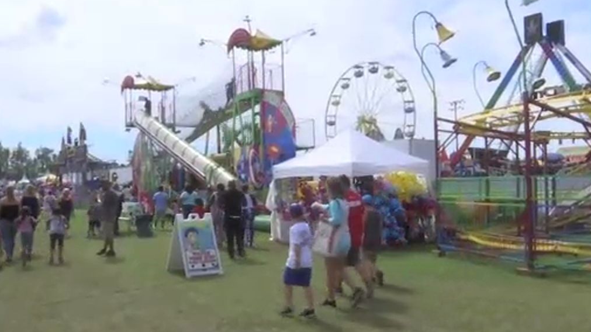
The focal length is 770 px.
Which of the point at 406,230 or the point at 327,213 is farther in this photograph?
the point at 406,230

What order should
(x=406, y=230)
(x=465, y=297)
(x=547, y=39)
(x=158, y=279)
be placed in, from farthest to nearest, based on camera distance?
(x=547, y=39) > (x=406, y=230) > (x=158, y=279) > (x=465, y=297)

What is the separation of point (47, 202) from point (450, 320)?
14102 millimetres

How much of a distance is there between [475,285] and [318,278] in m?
2.44

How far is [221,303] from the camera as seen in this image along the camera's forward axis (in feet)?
32.8

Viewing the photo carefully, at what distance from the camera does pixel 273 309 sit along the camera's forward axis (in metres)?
9.41

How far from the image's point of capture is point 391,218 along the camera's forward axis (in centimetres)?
1710

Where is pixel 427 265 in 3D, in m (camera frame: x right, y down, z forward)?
(2.34, 1.75, 13.72)

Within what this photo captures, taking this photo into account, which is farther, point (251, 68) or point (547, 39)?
point (547, 39)

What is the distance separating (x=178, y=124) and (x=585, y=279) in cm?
3172

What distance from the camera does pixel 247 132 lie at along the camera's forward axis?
31.2m

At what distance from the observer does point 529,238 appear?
40.6ft

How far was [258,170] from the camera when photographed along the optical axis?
30335mm

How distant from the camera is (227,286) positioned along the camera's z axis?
1152 cm

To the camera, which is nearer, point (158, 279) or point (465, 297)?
point (465, 297)

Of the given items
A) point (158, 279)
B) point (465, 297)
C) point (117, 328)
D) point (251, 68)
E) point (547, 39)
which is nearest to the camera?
point (117, 328)

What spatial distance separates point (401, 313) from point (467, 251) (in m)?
5.95

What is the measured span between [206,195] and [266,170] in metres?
4.67

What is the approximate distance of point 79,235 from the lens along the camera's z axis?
22.1 metres

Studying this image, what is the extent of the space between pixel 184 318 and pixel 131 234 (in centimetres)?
1348

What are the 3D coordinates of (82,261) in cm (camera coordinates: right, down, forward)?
(-415, 187, 1509)

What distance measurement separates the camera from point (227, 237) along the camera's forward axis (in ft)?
50.5

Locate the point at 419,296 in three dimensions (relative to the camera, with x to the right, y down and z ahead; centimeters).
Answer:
(165, 173, 1032)
